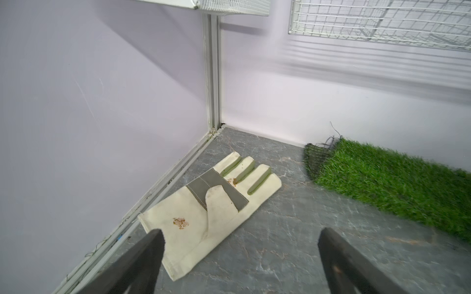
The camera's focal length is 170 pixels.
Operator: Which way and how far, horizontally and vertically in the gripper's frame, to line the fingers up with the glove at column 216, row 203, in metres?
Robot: Left by 0.039 metres and down by 0.144 metres.
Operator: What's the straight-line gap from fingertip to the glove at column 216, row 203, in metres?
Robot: Roughly 0.226 metres.
